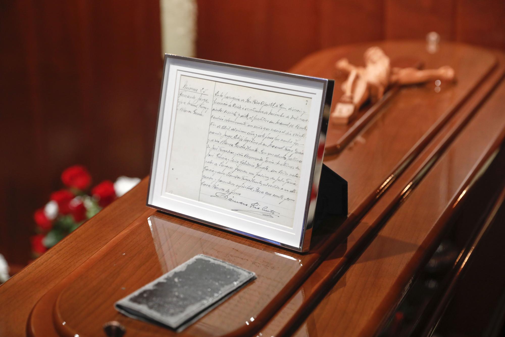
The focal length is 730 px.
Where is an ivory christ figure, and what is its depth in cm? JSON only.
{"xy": [376, 82], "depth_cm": 171.1}
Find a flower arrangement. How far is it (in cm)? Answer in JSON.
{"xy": [73, 205], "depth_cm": 195.0}
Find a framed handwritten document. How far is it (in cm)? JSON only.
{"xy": [240, 149], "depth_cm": 110.7}
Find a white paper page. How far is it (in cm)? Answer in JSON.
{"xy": [237, 148], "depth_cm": 110.7}
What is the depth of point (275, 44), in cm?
266.6
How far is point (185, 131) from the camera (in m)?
1.146
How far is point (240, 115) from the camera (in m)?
1.105
